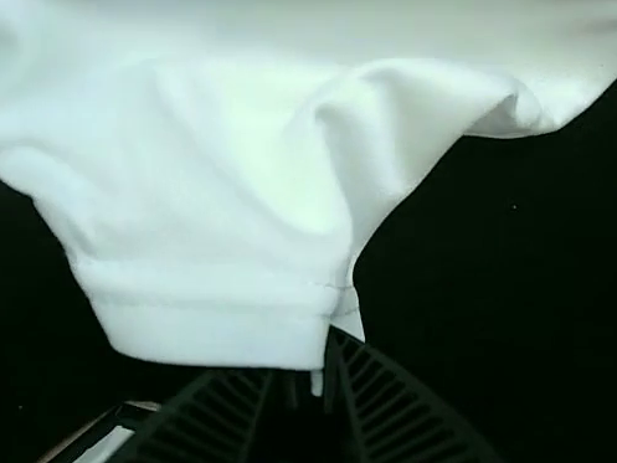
Q1. Of the two, point [508, 27] and point [394, 303], which is closest to the camera? Tell me briefly.
A1. Point [508, 27] is closer to the camera.

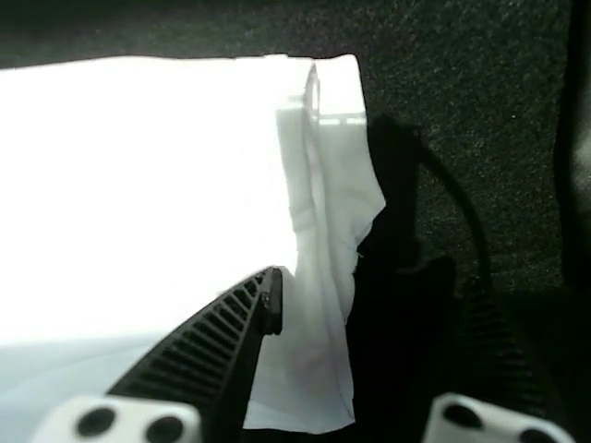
Q2. Of the two, point [80, 50] and point [557, 283], which is closest to the camera? Tell me briefly.
A2. Point [80, 50] is closer to the camera.

